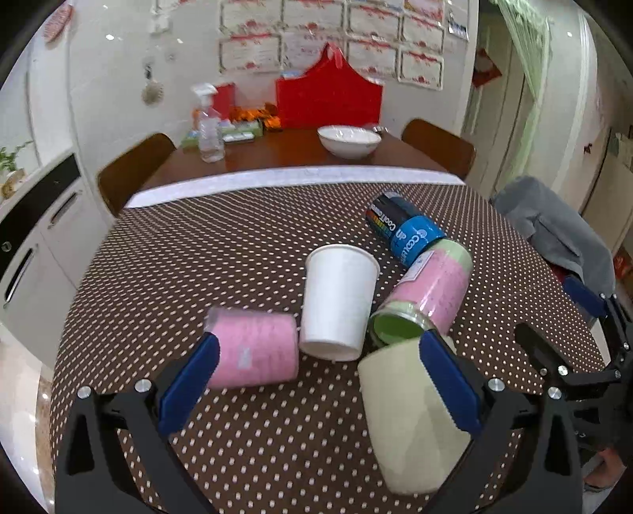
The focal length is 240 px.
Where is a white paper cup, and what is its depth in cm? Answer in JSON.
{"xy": [343, 273], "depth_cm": 20.8}
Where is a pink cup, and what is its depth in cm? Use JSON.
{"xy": [258, 343], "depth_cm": 16.7}
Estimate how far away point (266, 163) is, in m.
0.54
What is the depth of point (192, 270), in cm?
28.5
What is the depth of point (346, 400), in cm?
18.7
